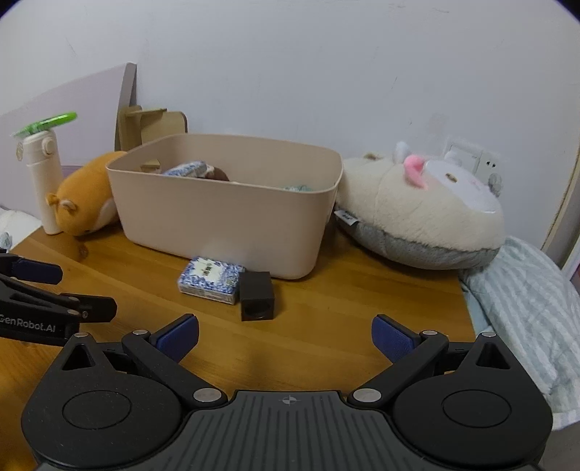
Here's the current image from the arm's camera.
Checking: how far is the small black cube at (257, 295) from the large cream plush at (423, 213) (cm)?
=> about 20.2 cm
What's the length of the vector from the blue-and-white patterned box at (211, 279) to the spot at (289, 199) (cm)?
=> about 11.6 cm
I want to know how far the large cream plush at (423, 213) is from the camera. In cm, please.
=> about 27.8 cm
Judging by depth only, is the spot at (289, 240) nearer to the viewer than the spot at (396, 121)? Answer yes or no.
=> yes
